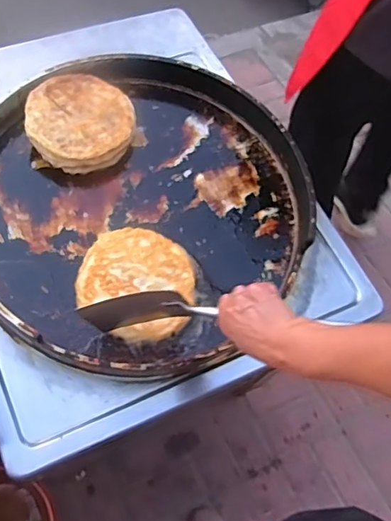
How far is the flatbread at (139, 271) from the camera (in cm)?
75.9
